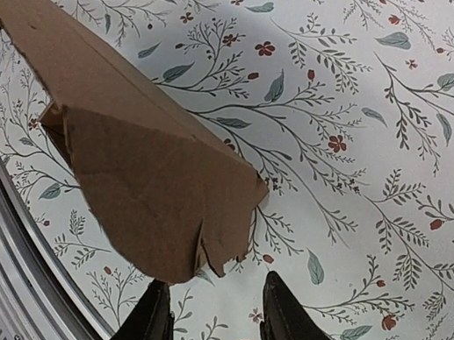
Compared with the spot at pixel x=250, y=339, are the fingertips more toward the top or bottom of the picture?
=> The fingertips are nearer the top of the picture than the spot at pixel x=250, y=339.
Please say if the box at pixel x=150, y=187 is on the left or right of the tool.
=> I'd say left.
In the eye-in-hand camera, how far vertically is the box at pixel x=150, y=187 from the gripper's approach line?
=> Approximately 0.049 meters up.
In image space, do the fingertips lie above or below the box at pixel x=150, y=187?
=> In the image, the fingertips are below the box at pixel x=150, y=187.
